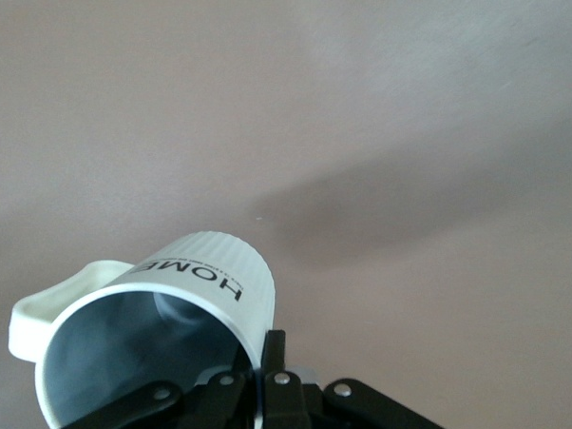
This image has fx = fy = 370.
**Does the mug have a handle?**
Yes, it does.

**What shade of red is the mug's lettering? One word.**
Black

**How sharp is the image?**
Slightly soft and grainy

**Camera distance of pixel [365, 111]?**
~0.298 m.

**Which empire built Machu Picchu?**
Machu Picchu was built by the Inca Empire.

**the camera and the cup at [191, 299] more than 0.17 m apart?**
No.

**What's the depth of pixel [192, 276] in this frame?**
~0.139 m.

